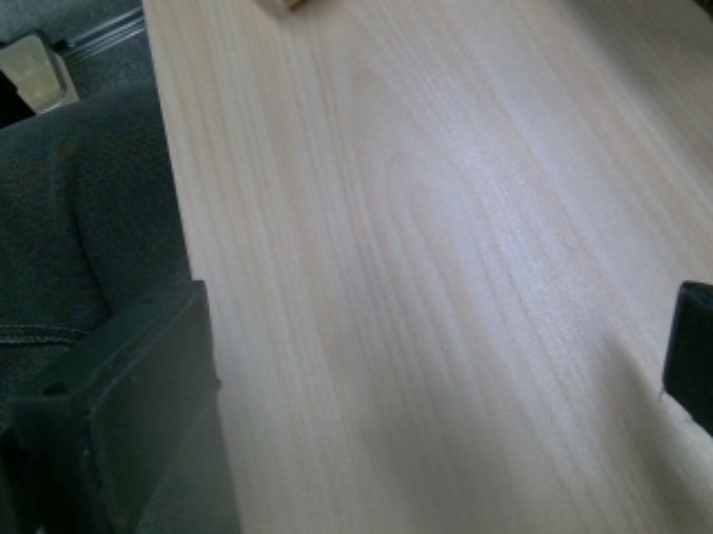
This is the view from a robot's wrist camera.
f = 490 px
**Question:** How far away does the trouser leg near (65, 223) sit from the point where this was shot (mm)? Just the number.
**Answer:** 278

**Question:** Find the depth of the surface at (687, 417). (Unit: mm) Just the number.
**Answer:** 103

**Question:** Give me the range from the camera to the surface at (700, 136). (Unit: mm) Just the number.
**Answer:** 126

